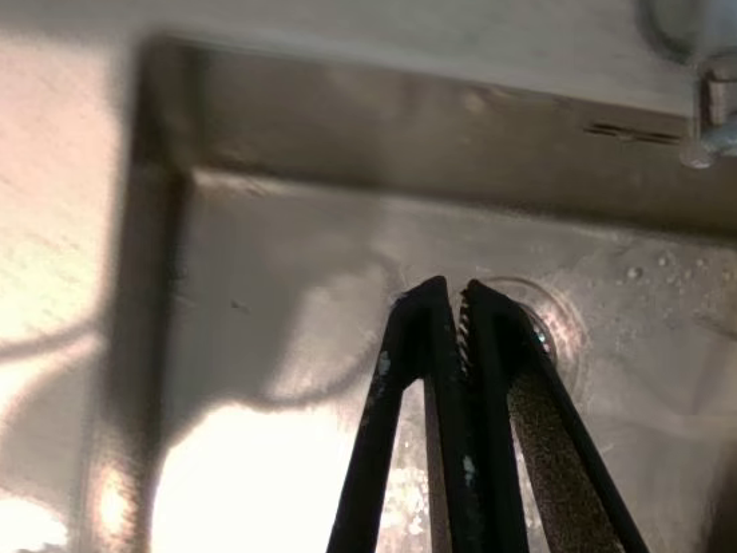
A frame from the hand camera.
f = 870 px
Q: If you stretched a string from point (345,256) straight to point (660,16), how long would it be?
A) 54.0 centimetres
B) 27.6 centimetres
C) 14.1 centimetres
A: B
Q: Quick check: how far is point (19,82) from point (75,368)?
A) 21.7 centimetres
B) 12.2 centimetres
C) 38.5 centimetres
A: B
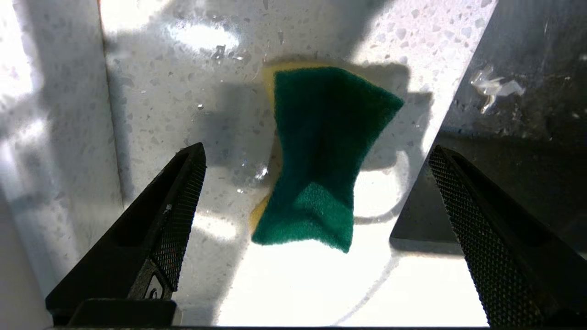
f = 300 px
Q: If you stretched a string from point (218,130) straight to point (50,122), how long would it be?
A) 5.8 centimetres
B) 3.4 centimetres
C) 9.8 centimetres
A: A
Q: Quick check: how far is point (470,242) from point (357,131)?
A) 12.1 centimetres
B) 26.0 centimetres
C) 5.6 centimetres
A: C
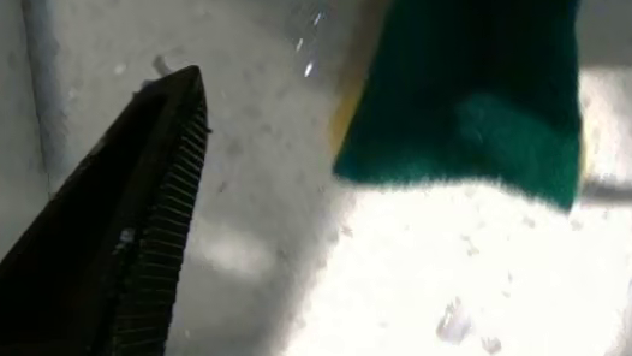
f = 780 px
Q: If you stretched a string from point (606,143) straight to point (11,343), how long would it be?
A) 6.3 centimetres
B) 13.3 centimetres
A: B
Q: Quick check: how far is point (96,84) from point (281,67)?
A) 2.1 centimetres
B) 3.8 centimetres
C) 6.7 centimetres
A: B
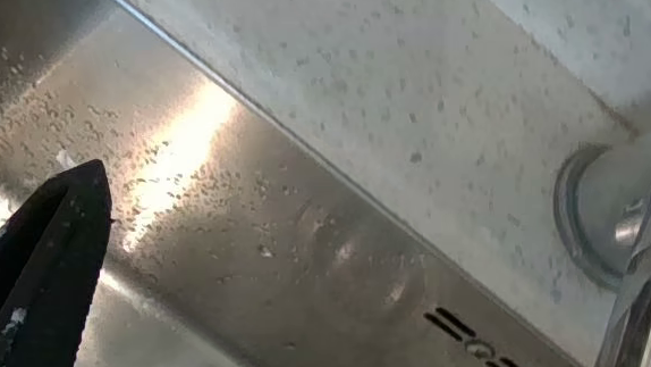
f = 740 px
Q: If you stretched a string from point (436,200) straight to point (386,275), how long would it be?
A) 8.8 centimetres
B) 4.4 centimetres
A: B
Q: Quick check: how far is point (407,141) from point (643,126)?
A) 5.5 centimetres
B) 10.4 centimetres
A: B
